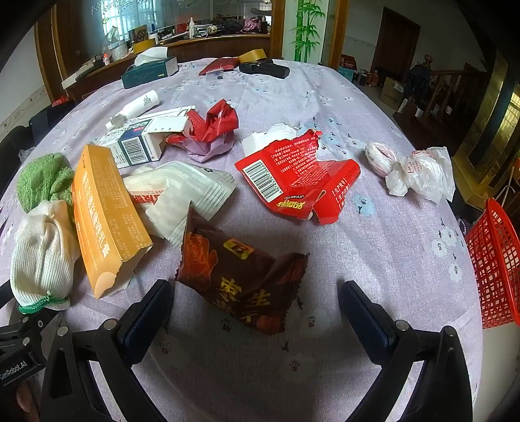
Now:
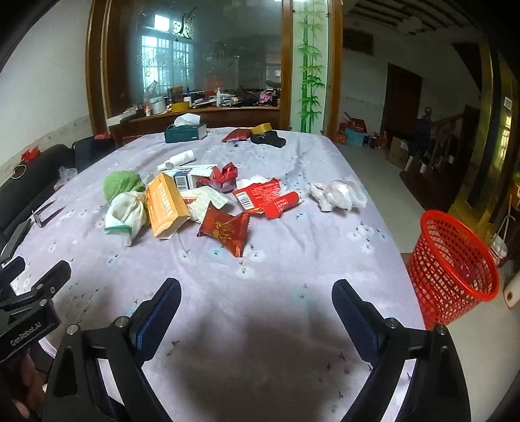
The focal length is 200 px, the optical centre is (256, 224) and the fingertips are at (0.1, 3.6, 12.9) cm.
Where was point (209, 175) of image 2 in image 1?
[182, 128]
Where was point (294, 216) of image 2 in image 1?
[354, 209]
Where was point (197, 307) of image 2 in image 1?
out of view
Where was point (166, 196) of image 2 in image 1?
[94, 205]
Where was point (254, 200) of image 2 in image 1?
[280, 176]
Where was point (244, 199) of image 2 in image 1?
[262, 178]
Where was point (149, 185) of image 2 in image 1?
[75, 174]
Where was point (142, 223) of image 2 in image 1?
[73, 260]
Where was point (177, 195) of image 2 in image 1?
[117, 193]
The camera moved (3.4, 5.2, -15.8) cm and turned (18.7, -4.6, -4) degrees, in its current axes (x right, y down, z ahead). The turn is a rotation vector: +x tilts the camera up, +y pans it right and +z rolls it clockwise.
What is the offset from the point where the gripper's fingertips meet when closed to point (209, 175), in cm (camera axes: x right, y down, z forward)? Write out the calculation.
Same point in image 1: (182, 128)
Lens distortion: too large to triangulate
Depth: about 34.3 cm
Right of the camera: about -8.4 cm
Down from the camera: about -8.8 cm
From the fingertips = (right, down, depth) - fingertips = (-8.4, -8.8, 34.3) - (0.1, 3.6, 12.9) = (-8.5, -12.4, 21.4) cm
Between the fingers? no
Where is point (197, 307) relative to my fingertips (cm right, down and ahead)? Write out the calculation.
Same point in image 1: out of view, so can't triangulate
Depth: about 17.5 cm
Right of the camera: about -5.6 cm
Down from the camera: about 8.0 cm
From the fingertips = (right, down, depth) - fingertips = (-5.6, 8.0, 17.5) - (0.1, 3.6, 12.9) = (-5.7, 4.4, 4.6) cm
Between the fingers? no
